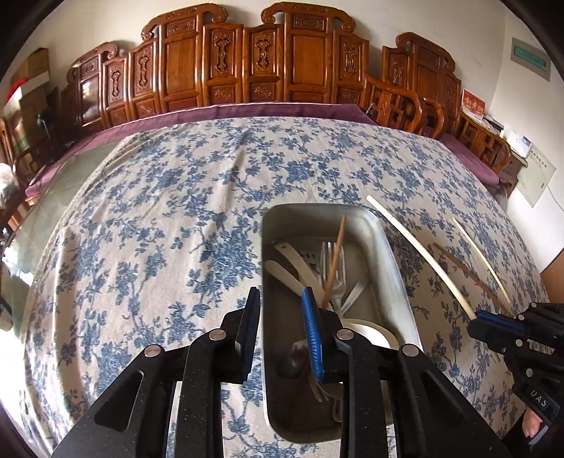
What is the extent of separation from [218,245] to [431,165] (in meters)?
0.528

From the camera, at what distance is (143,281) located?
210 millimetres

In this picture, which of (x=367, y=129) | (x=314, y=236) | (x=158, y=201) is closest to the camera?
(x=314, y=236)

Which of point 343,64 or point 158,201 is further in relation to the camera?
point 343,64

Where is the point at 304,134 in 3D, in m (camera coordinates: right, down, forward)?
(0.051, -0.240, 0.453)

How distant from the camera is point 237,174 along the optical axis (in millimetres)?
339

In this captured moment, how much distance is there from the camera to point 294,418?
5.34 inches

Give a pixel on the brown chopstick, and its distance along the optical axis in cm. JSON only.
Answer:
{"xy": [334, 258], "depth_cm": 19.6}

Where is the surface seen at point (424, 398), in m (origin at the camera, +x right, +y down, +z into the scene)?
(0.044, 0.048, 0.041)

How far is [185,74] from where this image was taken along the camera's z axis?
841mm

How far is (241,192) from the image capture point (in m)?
0.310

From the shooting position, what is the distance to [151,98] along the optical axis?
88.1 cm

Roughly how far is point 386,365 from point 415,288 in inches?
7.74

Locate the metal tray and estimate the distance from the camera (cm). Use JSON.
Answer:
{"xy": [390, 267], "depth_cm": 18.4}

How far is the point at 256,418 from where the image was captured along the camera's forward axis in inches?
5.34

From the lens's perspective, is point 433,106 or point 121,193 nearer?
point 121,193

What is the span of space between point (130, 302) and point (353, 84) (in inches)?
52.56

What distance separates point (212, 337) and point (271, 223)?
0.155 m

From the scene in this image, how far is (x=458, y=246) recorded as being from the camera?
0.869ft
